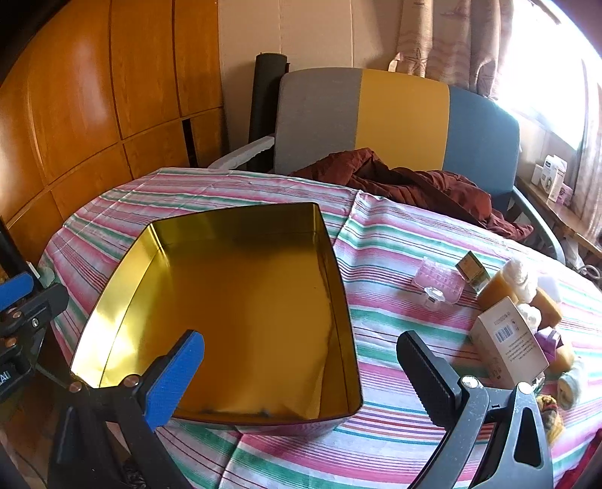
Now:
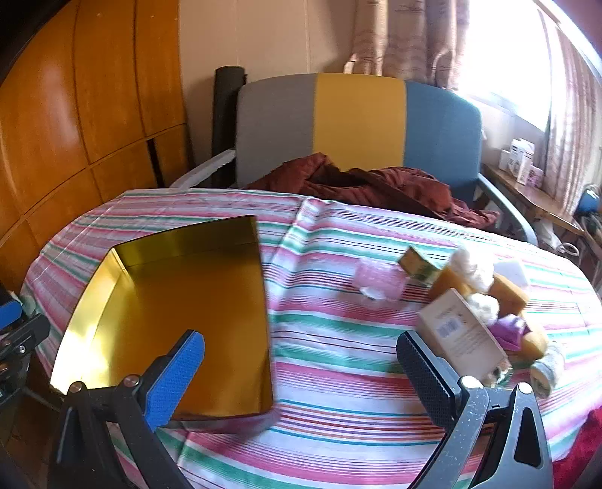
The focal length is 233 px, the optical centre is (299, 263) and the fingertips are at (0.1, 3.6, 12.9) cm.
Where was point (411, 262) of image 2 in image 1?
[470, 267]
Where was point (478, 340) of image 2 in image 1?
[527, 347]
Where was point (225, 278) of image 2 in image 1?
[276, 265]
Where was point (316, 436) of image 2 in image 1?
[381, 436]
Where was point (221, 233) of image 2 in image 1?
[275, 219]
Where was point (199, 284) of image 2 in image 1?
[249, 269]
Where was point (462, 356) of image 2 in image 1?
[514, 361]
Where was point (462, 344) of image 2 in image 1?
[514, 349]
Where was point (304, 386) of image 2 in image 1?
[371, 385]
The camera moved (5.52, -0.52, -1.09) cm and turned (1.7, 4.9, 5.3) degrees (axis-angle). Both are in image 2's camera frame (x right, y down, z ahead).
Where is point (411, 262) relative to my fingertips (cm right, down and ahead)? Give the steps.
Match in image 1: (470, 267)
Lens distortion: too large to triangulate
Depth: about 25.8 cm
Right of the camera: about 13.5 cm
Down from the camera: about -0.1 cm
Offset = (right, down, depth) - fingertips = (13.5, -0.1, 25.8) - (0.1, 3.6, 12.9) = (13.4, -3.7, 12.9) cm
Between the fingers? no
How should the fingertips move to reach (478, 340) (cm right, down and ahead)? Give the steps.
Match in image 1: (527, 347)
Lens distortion: too large to triangulate
Depth: about 15.8 cm
Right of the camera: about 16.6 cm
Down from the camera: about 7.1 cm
Offset = (right, down, depth) - fingertips = (16.6, 7.1, 15.8) - (0.1, 3.6, 12.9) = (16.5, 3.5, 2.9) cm
Between the fingers? no
